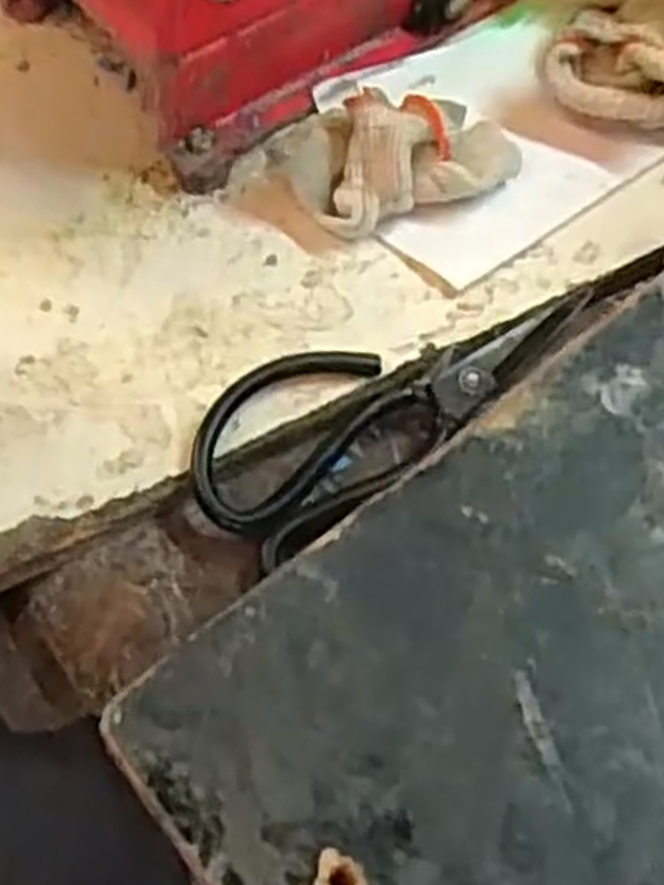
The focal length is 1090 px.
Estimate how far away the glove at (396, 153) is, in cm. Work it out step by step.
Opposite edges: (292, 197), (499, 127)
True size ≈ 9.7 cm
Size in the image = √((499 - 292)² + (197 - 127)²) = 219 px
Distance = focal length × true size / size in the image = 1090 × 9.7 / 219 = 48.3 cm
